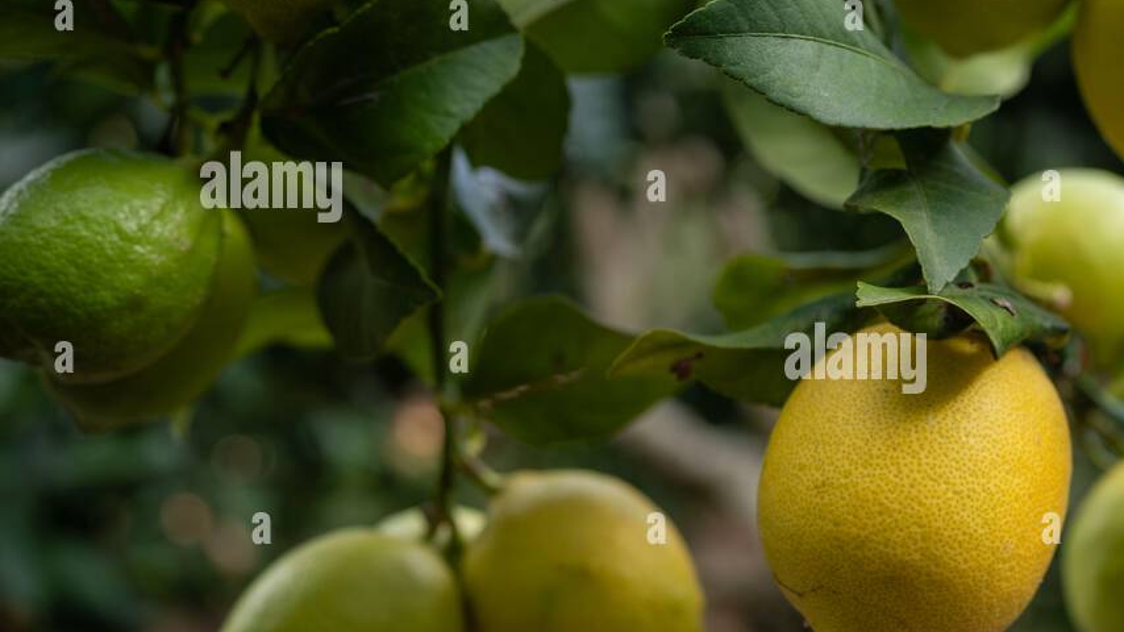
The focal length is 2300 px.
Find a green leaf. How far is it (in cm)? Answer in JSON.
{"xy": [814, 53], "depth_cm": 59.2}
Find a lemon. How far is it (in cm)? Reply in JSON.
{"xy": [914, 506], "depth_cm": 58.7}
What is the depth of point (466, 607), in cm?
75.3
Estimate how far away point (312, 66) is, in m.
0.64
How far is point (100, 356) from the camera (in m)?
0.64
